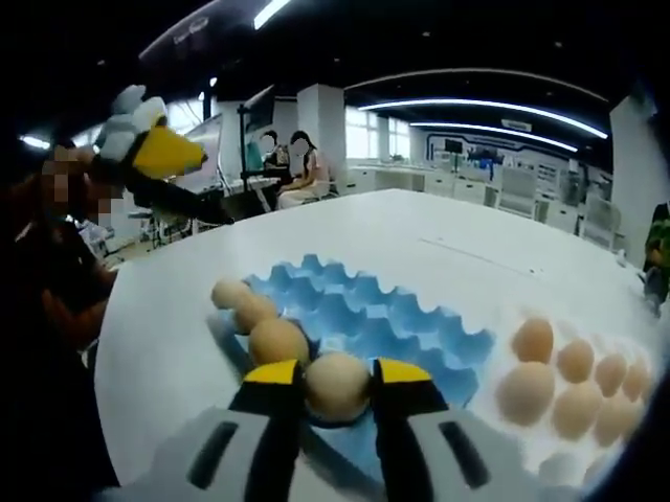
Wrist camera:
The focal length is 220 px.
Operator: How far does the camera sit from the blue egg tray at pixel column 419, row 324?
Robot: 17.7 centimetres.
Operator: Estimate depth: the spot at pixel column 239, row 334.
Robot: 15.3 centimetres.
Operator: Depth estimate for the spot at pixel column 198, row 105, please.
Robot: 273.9 centimetres.
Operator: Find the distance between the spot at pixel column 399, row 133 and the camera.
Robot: 556.4 centimetres.
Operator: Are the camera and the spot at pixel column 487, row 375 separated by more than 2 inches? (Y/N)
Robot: Y.
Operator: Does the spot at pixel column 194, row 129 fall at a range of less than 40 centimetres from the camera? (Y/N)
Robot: N.
